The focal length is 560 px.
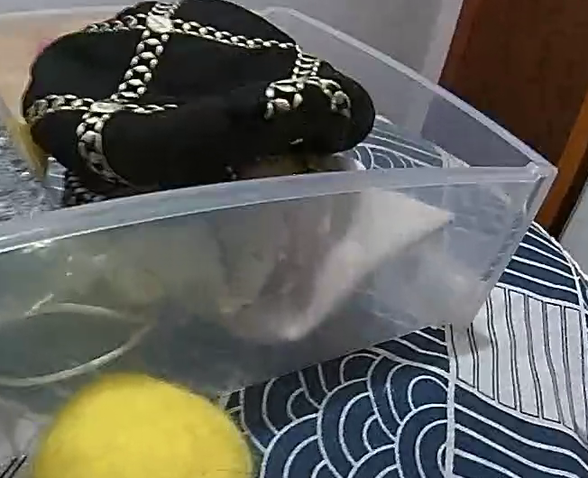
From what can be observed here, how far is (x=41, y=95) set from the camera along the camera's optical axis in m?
0.144

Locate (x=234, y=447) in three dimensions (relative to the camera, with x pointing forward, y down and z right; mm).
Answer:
(106, 42, -11)

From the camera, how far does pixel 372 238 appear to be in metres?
0.145

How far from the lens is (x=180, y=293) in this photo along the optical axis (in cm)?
11.5

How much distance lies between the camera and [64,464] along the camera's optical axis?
0.298ft

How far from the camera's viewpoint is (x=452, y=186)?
0.491ft

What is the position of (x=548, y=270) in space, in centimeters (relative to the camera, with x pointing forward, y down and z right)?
(26.3, 0.9, 13.1)

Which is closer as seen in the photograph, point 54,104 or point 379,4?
point 54,104

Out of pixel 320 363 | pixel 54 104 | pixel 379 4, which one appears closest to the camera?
pixel 54 104

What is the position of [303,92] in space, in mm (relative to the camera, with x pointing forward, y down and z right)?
(129, -35, 4)

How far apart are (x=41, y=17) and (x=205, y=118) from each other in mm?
134

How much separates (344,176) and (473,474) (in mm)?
101

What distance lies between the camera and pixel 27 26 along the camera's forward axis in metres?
0.201

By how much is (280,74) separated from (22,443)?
0.124 meters

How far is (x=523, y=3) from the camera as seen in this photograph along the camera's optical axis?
1937mm

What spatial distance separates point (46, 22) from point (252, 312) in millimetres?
159

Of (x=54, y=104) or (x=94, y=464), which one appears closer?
(x=94, y=464)

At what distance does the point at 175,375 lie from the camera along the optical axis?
135 mm

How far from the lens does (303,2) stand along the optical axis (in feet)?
5.940

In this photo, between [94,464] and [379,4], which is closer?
[94,464]

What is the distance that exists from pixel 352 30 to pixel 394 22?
0.222m

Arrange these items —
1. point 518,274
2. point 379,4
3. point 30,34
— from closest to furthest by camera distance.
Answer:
1. point 30,34
2. point 518,274
3. point 379,4

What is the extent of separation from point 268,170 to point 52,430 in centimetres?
7.6
